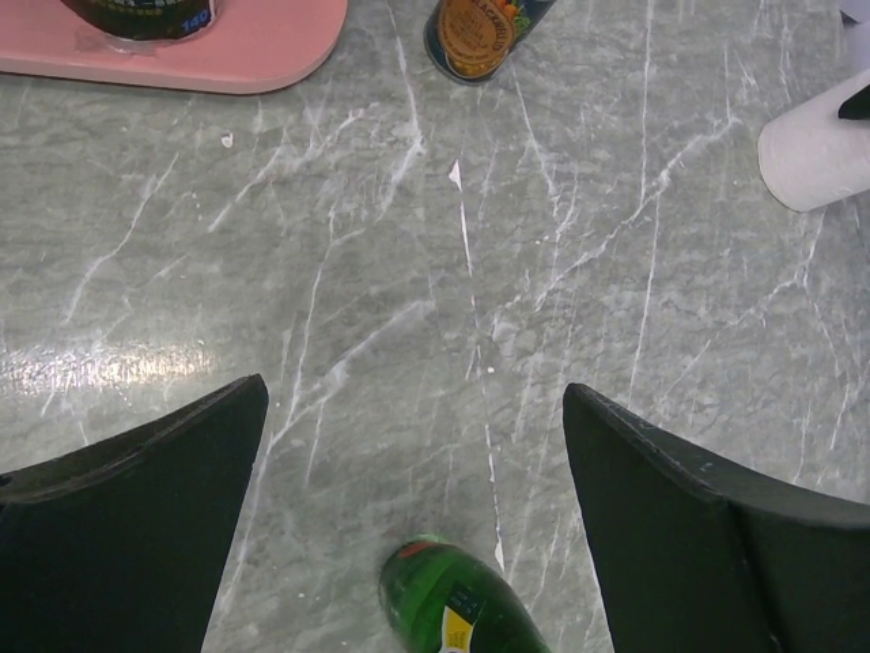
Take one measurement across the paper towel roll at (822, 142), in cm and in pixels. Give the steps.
Physical size ≈ 10.7 cm
Opposite edges: (808, 101), (842, 197)
Size in the image = √((842 − 808)² + (197 − 101)²) = 102 px
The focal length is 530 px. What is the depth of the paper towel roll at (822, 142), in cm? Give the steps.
Depth = focal length × physical size / size in the image = 530 × 10.7 / 102 = 55.6 cm
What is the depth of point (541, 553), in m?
0.417
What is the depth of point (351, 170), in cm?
40.6
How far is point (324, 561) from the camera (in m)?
0.356
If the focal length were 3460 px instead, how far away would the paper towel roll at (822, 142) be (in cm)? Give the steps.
Depth = focal length × physical size / size in the image = 3460 × 10.7 / 102 = 363.0 cm
